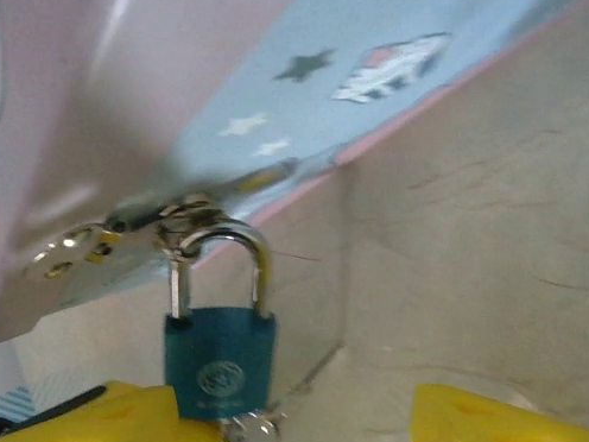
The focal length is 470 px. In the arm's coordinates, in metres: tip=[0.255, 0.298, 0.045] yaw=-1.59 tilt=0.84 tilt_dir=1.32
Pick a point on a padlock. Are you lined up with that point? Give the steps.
Padlock: pixel (217, 347)
Going straight down, the gripper lands at: (396, 346)
Offset right in the picture: about -0.020 m
Offset up in the picture: about 0.007 m
Picture right, in the arm's axes = (cos(yaw), sin(yaw)) = (cos(-1.59), sin(-1.59)) = (-0.019, -1.000)
Picture up, in the arm's axes = (-sin(yaw), cos(yaw)) = (1.000, -0.019)
Move = offset right * picture right + offset up * picture up = -0.020 * (-0.019, -1.000) + 0.007 * (1.000, -0.019) = (0.007, 0.020) m
Target = tip + move = (0.255, 0.298) + (0.007, 0.020) = (0.262, 0.318) m
Length of the move = sqrt(0.007^2 + 0.020^2) = 0.021 m
Lined up (within 0.02 m)? 0.021 >= 0.02, so no
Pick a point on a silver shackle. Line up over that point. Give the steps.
Silver shackle: pixel (232, 231)
Going straight down, the gripper lands at: (396, 346)
Offset right in the picture: about -0.015 m
Offset up in the picture: about 0.035 m
Picture right, in the arm's axes = (cos(yaw), sin(yaw)) = (cos(-1.59), sin(-1.59)) = (-0.019, -1.000)
Picture up, in the arm's axes = (-sin(yaw), cos(yaw)) = (1.000, -0.019)
Move = offset right * picture right + offset up * picture up = -0.015 * (-0.019, -1.000) + 0.035 * (1.000, -0.019) = (0.035, 0.014) m
Target = tip + move = (0.255, 0.298) + (0.035, 0.014) = (0.290, 0.312) m
Length of the move = sqrt(0.035^2 + 0.014^2) = 0.038 m
Lined up to begin with (within 0.02 m)? 0.038 >= 0.02, so no
